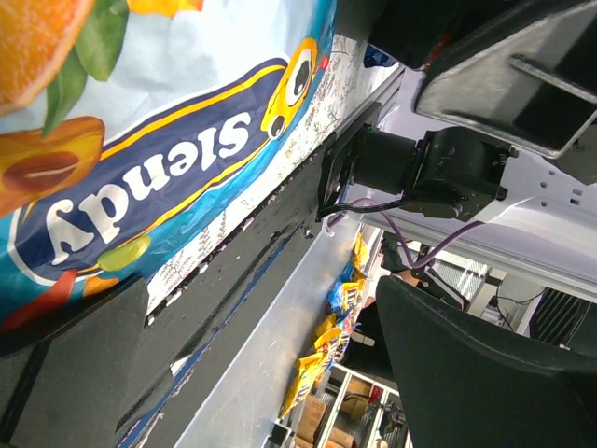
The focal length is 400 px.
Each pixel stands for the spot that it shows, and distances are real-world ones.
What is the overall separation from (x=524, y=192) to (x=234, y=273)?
0.289 metres

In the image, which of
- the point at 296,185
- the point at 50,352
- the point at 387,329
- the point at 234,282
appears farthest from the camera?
the point at 296,185

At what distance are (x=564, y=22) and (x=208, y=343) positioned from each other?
8.90 inches

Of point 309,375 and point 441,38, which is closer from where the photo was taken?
point 441,38

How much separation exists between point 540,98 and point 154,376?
0.208 meters

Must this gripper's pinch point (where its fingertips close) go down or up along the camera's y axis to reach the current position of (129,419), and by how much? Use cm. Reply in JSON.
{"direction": "down", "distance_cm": 7.3}

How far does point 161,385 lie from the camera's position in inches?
8.01

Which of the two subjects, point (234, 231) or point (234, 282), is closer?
point (234, 231)

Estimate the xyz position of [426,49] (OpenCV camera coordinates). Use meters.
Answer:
(0.063, -0.086, 0.203)

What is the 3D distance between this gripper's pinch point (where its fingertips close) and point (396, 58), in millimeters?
143

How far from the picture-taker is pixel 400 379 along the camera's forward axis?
0.124 meters

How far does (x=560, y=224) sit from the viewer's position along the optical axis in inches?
15.41

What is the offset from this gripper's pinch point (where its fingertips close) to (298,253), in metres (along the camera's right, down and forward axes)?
(0.013, 0.008, 0.243)

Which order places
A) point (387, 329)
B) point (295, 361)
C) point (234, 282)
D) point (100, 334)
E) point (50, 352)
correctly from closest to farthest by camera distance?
1. point (50, 352)
2. point (100, 334)
3. point (387, 329)
4. point (234, 282)
5. point (295, 361)

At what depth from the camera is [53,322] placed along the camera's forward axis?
9.3 centimetres

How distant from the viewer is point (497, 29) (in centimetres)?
12.5

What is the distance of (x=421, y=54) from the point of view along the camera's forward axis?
20.6 centimetres

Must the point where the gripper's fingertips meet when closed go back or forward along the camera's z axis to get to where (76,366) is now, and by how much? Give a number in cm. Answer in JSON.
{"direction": "back", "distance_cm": 5.9}

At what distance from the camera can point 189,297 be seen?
0.203 metres

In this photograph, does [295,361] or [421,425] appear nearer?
[421,425]

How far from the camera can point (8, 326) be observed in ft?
0.279

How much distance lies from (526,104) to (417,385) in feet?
0.362

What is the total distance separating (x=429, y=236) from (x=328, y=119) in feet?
1.215

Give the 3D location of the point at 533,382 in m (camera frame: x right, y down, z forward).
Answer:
(0.037, 0.025, 0.065)

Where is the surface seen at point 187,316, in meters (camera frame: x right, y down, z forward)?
(-0.059, 0.049, 0.208)

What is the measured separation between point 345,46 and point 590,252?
31.2cm

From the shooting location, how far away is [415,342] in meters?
0.113
